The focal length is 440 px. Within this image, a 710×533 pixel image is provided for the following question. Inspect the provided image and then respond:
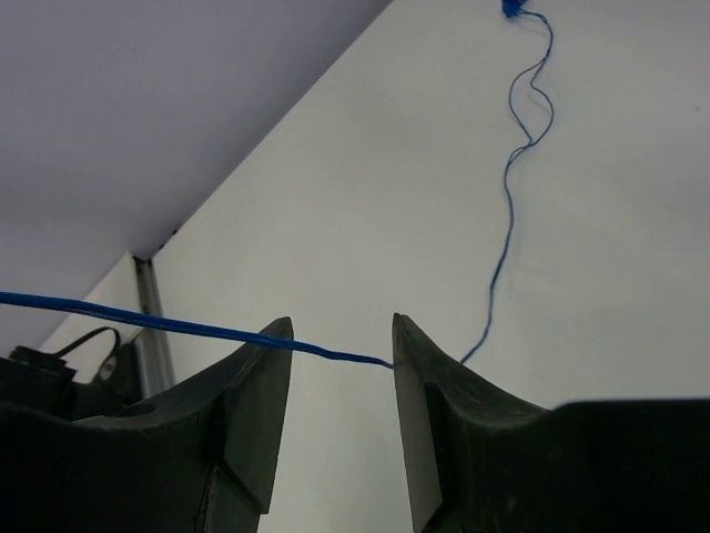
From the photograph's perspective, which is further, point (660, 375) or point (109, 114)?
point (109, 114)

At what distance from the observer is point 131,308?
0.57m

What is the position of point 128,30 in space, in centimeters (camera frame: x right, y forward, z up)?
(-27.1, 51.2, 28.2)

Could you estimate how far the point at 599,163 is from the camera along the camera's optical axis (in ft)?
0.91

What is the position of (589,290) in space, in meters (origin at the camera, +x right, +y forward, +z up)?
(0.130, 0.245, -0.012)

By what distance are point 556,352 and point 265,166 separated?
0.42 meters

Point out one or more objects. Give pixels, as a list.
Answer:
- cable [334, 353]
- blue plug [513, 10]

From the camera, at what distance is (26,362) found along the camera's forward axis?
0.37 metres

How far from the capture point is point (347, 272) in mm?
367

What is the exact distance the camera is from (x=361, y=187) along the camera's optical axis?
0.41 m

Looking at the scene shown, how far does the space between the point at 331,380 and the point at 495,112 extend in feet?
0.81

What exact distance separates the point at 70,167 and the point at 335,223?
39.6cm

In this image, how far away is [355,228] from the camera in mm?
388

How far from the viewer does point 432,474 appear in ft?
0.22

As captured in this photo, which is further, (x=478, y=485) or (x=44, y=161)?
(x=44, y=161)

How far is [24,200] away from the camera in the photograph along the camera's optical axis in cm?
56.2

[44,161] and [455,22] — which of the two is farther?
[44,161]

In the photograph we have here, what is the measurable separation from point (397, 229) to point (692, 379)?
21.5 cm
